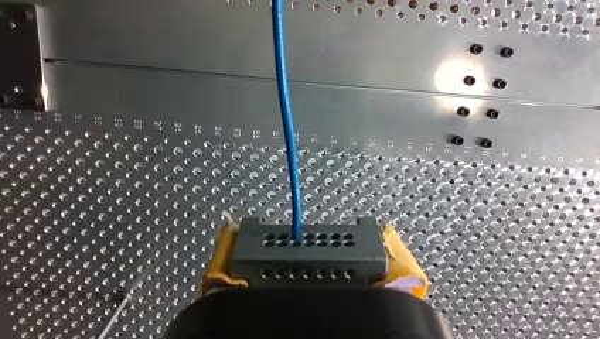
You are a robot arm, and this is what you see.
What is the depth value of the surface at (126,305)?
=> 49.8 cm
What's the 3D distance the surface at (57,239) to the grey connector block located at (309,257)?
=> 45.7 cm
